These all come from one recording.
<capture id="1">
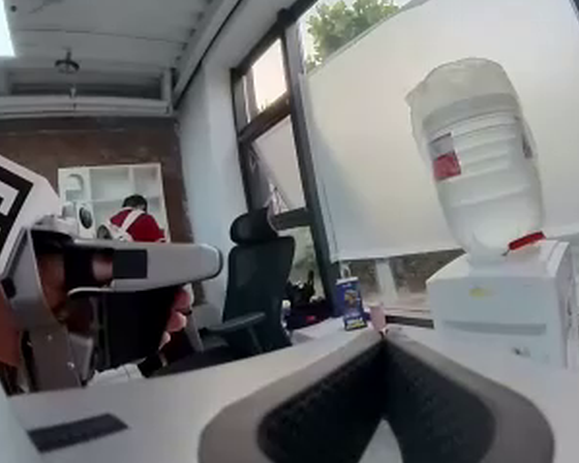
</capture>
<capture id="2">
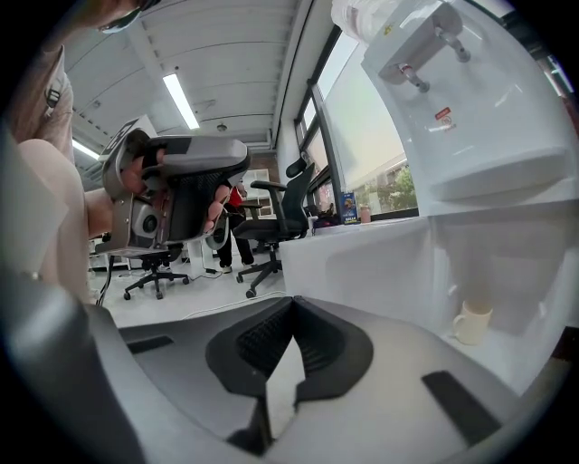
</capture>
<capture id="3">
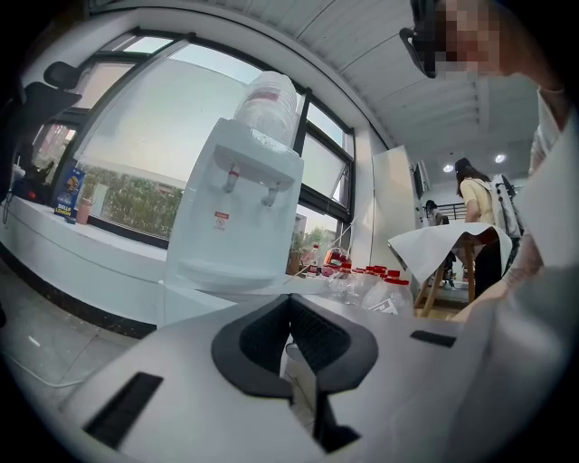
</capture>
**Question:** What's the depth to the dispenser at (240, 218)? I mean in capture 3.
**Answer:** 34 centimetres.

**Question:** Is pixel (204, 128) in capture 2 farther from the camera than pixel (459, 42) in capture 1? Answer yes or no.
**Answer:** Yes.

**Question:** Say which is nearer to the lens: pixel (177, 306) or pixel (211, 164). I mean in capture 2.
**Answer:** Pixel (211, 164).

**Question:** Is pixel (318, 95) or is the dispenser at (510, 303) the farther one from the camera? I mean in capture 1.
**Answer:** Pixel (318, 95).

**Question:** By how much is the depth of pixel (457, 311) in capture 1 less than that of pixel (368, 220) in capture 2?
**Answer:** 43 centimetres.

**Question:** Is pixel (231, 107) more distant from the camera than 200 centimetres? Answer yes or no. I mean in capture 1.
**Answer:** Yes.

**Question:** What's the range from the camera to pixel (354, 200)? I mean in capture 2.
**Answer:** 111 centimetres.

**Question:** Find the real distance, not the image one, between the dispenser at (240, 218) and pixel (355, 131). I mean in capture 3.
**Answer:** 237 centimetres.

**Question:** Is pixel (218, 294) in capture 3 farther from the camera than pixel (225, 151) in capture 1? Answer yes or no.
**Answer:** No.

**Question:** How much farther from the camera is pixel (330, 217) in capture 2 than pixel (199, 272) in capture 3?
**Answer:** 126 centimetres.

